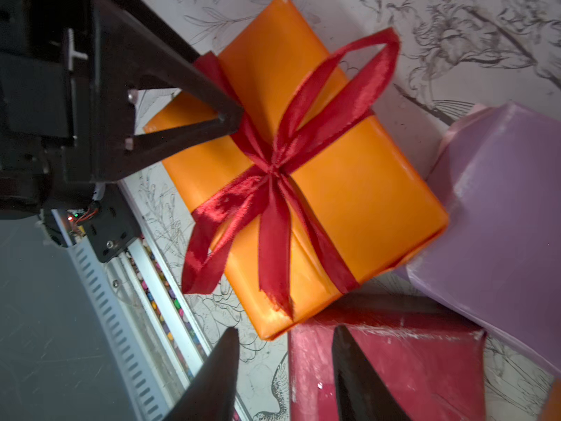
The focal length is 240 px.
**How far does the arm still need to advance before the fingertips are even with the bare dark red box at (409, 364) in cm? Digits only.**
4.0

**Distance the end effector must still advance to draw even with the red ribbon bow at (272, 171) in cm? Digits only.**
8.2

**How much does the wrist need to advance for the fingertips to be even with the orange gift box at (355, 189) in cm? Digits only.**
7.2

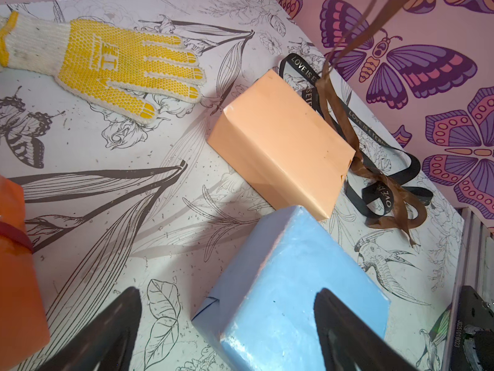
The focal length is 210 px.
**How far does the arm still need to advance before the fingertips are even with the bare light blue box at (293, 288) in cm? Digits only.**
5.2

**Distance the end effector must still advance to draw even with the bare peach box at (279, 141) in cm? Digits only.**
18.1

